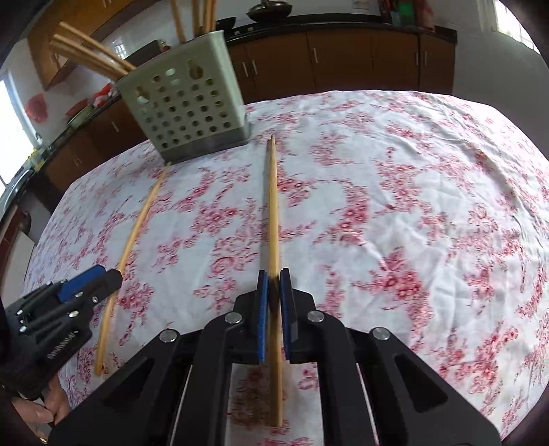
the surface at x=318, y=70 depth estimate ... 40.7 inches
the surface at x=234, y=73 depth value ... 41.0 inches
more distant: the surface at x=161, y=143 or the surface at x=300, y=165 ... the surface at x=161, y=143
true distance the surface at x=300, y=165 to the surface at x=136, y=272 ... 7.1 inches
